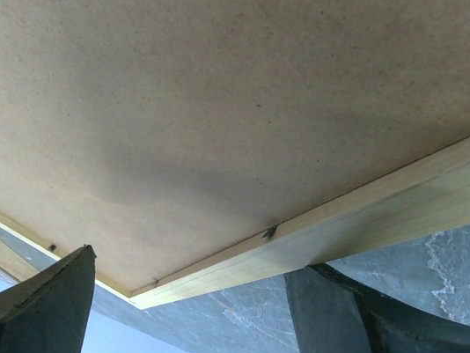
Figure out the distance from the fingertips to the board near (168, 106). Answer in a sentence.
The Euclidean distance from the gripper fingertips to the board near (168, 106) is 6.6cm.
